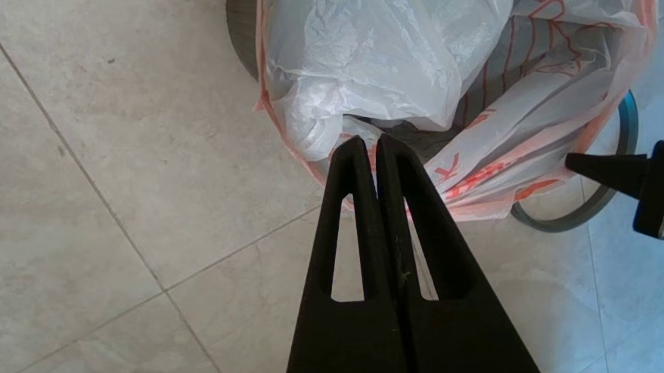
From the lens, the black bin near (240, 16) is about 49.3cm away.
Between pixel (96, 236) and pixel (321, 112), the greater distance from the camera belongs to pixel (96, 236).
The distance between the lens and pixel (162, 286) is 57.1cm.
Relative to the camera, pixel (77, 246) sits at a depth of 52.1cm.
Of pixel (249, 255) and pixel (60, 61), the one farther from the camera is pixel (249, 255).
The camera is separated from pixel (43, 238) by 50.6cm.
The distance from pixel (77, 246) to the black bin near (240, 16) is 29.7cm.
